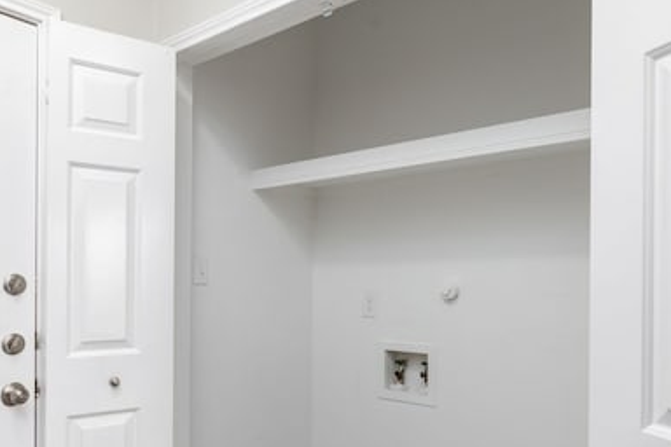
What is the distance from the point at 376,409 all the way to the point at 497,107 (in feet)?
4.90

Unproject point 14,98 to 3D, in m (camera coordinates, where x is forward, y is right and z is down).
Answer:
(1.56, -0.96, -0.37)

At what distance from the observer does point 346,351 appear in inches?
97.0

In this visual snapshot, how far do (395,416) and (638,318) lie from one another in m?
1.63

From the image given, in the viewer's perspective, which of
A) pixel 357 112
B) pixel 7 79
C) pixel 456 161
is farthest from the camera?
pixel 357 112

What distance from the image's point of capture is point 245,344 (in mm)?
2268

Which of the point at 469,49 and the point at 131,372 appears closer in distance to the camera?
the point at 131,372

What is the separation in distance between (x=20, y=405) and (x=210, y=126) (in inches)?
51.5

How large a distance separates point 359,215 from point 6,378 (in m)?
1.60

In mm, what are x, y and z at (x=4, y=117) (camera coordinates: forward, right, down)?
(1531, -982, -303)

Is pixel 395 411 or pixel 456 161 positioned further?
pixel 395 411

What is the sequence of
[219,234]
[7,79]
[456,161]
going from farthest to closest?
[219,234] → [456,161] → [7,79]

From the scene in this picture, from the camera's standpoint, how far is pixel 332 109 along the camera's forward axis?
273 centimetres

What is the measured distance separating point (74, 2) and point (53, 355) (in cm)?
117

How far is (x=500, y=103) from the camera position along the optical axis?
2.15 metres

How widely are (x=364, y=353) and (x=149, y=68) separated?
5.05 feet

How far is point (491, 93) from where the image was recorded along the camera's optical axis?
218 centimetres

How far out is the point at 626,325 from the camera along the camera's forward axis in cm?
85

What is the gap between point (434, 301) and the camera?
219 cm

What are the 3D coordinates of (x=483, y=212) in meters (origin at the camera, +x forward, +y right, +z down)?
(2.10, 0.63, -0.04)

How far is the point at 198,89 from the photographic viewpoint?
2.20 metres

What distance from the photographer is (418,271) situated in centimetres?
226
